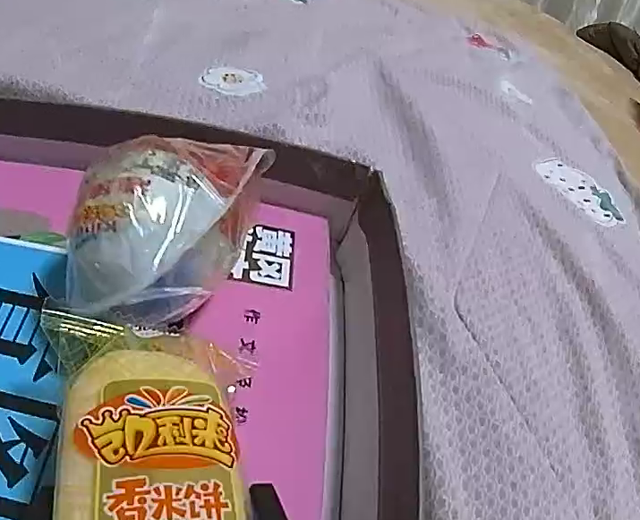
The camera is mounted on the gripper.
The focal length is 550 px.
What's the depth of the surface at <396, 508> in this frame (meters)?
0.127

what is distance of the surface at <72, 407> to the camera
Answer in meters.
0.107

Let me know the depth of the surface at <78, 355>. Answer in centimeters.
12.4

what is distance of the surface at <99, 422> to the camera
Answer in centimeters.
10.3

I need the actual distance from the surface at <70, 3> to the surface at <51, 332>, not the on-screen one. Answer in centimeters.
33.1

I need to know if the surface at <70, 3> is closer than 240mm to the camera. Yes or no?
No.

